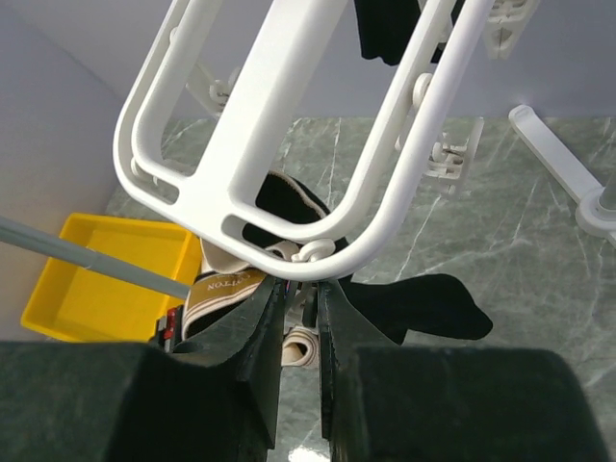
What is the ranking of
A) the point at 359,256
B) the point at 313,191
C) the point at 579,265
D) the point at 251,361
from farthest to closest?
the point at 313,191 > the point at 579,265 > the point at 359,256 > the point at 251,361

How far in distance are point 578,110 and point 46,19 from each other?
3.034 ft

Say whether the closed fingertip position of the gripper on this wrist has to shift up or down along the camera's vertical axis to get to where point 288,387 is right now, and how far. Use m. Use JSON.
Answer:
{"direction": "down", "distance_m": 0.211}

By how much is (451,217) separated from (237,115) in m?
0.464

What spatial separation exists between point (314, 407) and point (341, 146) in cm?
42.4

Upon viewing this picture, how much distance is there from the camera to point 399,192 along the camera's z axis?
0.363ft

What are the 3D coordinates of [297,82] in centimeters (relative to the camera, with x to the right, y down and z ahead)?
(-0.6, -5.5, 14.1)

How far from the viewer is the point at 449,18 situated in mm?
121

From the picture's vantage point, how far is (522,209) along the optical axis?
20.09 inches

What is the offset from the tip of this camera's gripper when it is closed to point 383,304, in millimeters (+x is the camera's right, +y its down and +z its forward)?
(45, 26, 72)

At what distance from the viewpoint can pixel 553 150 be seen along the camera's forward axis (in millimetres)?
503

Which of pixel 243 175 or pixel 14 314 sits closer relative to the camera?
pixel 243 175

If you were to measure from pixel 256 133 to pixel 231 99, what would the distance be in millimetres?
19

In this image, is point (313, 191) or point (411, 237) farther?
point (313, 191)

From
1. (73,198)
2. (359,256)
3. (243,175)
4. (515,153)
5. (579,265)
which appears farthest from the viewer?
(73,198)

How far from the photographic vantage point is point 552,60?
1.520 feet

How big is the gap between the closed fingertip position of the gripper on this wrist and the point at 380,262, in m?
0.427

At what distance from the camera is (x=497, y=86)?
526 mm

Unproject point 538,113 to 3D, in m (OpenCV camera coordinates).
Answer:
(0.325, -0.169, 0.545)

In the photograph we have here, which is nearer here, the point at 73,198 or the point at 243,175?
the point at 243,175

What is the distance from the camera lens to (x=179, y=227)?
669mm

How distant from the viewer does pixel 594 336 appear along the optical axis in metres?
0.427

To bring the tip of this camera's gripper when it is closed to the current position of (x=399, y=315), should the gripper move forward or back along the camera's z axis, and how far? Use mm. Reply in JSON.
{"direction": "forward", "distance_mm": 75}

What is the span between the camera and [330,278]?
0.385 ft

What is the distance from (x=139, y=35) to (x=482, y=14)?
2.392 feet

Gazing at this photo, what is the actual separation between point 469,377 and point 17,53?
38.03 inches

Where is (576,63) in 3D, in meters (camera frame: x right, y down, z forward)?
(0.320, -0.204, 0.458)
